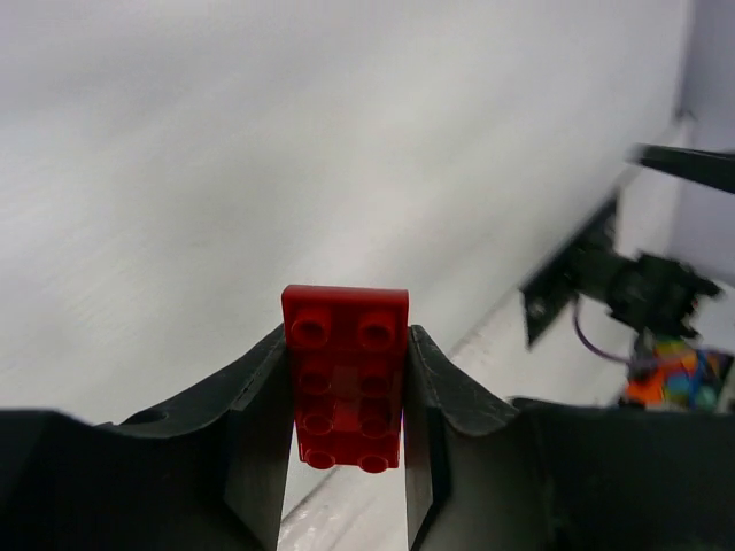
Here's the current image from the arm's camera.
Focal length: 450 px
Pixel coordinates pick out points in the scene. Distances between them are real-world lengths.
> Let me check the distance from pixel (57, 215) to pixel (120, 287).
About 46 millimetres
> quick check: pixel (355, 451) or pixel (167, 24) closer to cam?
Pixel (355, 451)
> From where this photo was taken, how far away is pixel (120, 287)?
About 231 millimetres
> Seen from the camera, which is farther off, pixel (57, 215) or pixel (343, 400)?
Pixel (57, 215)
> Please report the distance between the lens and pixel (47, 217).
About 199 millimetres
